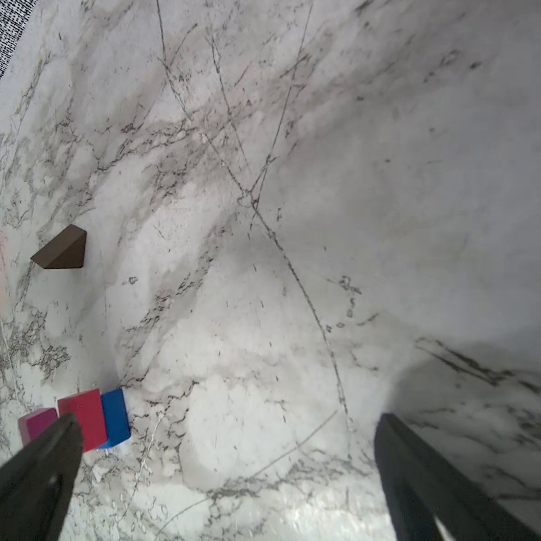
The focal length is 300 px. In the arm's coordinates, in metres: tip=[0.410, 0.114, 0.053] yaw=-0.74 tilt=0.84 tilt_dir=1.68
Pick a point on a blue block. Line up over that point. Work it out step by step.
Blue block: at (116, 417)
Going straight down, the gripper lands at: (287, 394)
Offset right in the image ≈ -0.119 m
Offset up in the image ≈ -0.038 m
Image right, in the arm's axes = (cos(yaw), sin(yaw)) = (cos(-0.74), sin(-0.74)) = (0.738, -0.674)
Image up, in the arm's axes = (-sin(yaw), cos(yaw)) = (0.674, 0.738)
Move = offset right · image right + offset up · image up = -0.119 · (0.738, -0.674) + (-0.038) · (0.674, 0.738) = (-0.113, 0.052) m
New position = tip + move = (0.410, 0.114) + (-0.113, 0.052) = (0.297, 0.166) m
Length of the move = √((-0.113)² + 0.052²) = 0.124 m
Lined up to begin with (within 0.02 m)? 0.124 ≥ 0.02, so no
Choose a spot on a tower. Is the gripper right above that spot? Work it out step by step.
Tower: at (89, 417)
Going straight down, the gripper lands at: (287, 394)
Offset right in the image ≈ -0.120 m
Offset up in the image ≈ -0.032 m
Image right, in the arm's axes = (cos(yaw), sin(yaw)) = (cos(-0.74), sin(-0.74)) = (0.738, -0.674)
Image up, in the arm's axes = (-sin(yaw), cos(yaw)) = (0.674, 0.738)
Move = offset right · image right + offset up · image up = -0.120 · (0.738, -0.674) + (-0.032) · (0.674, 0.738) = (-0.110, 0.057) m
New position = tip + move = (0.410, 0.114) + (-0.110, 0.057) = (0.300, 0.171) m
Length of the move = √((-0.110)² + 0.057²) = 0.124 m
Lined up (within 0.02 m)? 0.124 ≥ 0.02, so no
